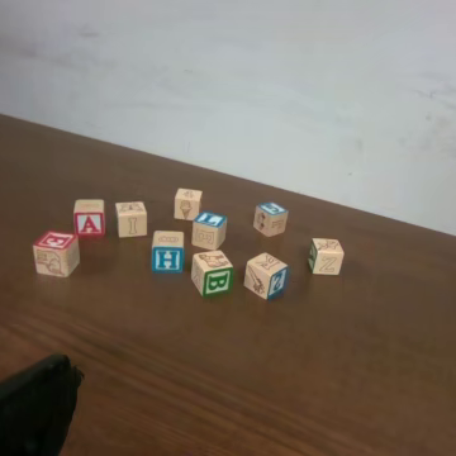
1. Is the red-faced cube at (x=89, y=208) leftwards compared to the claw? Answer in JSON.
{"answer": true}
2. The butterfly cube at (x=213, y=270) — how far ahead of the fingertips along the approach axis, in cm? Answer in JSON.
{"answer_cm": 25.9}
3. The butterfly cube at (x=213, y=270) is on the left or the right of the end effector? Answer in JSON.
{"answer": "left"}
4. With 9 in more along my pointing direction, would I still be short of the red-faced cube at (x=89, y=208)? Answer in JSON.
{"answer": true}
